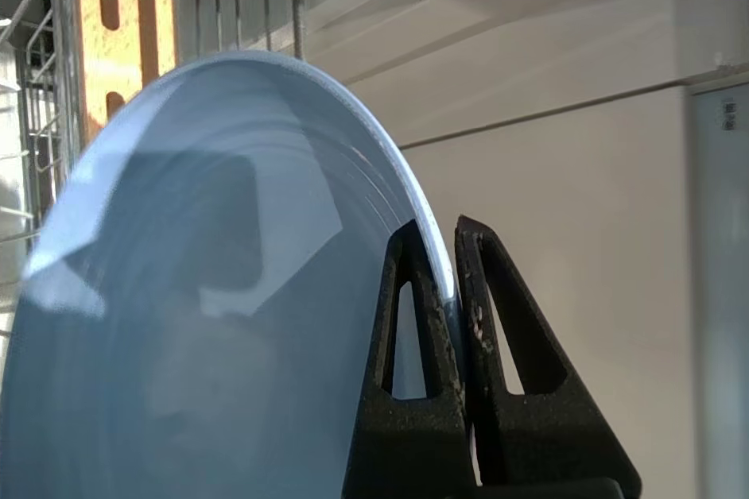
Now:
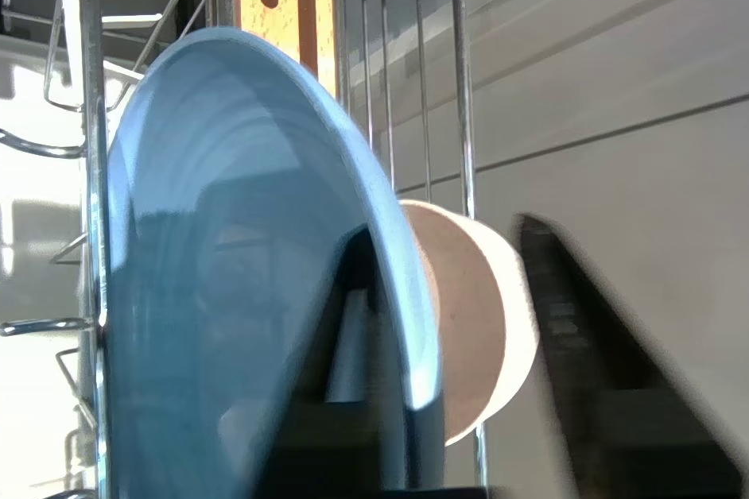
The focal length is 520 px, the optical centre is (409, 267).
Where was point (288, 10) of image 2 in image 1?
[129, 32]
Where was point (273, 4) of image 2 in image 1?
[114, 27]
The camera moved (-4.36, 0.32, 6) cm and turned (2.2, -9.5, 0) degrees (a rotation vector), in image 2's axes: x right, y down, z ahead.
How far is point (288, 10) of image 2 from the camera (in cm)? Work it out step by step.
In image 1: (129, 32)
Lens distortion: small
With the camera's turn undone = (129, 32) rotated by (-2.2, 9.5, 0) degrees = (235, 71)
Disparity in y = 71 - 10 = 61 px
Pixels from centre = 71 - 267 = -196 px
Depth = (focal length * move down - pixels from centre * move ahead) / disparity = (520 * 0.32 - (-196) * 6) / 61 = (166.4 - (-1176)) / 61 = 1342.4 / 61 = 22.0 cm
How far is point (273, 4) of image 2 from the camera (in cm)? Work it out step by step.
In image 1: (114, 27)
Lens distortion: small
With the camera's turn undone = (114, 27) rotated by (-2.2, 9.5, 0) degrees = (223, 67)
Disparity in y = 67 - 4 = 63 px
Pixels from centre = 67 - 267 = -200 px
Depth = (focal length * move down - pixels from centre * move ahead) / disparity = (520 * 0.32 - (-200) * 6) / 63 = (166.4 - (-1200)) / 63 = 1366.4 / 63 = 21.7 cm
